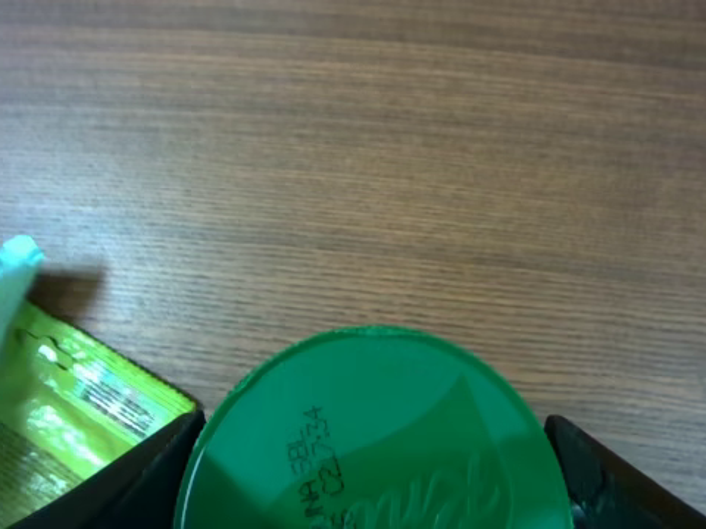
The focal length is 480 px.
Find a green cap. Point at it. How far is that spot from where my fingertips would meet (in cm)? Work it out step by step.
Where the fingertips would meet: at (373, 438), depth ~ 9.5 cm
Green cap: at (374, 434), depth ~ 7.4 cm
Forward = object depth - fingertip depth = 7.4 - 9.5 = -2.1 cm
Right of the fingertips ~ 0.0 cm
Down from the fingertips ~ -0.8 cm
Straight-line distance = sqrt(forward**2 + right**2 + down**2) = sqrt((-2.1)**2 + 0.0**2 + (-0.8)**2) = 2.2 cm
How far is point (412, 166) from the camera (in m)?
0.208
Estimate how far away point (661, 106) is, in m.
0.211
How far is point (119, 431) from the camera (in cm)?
18.3
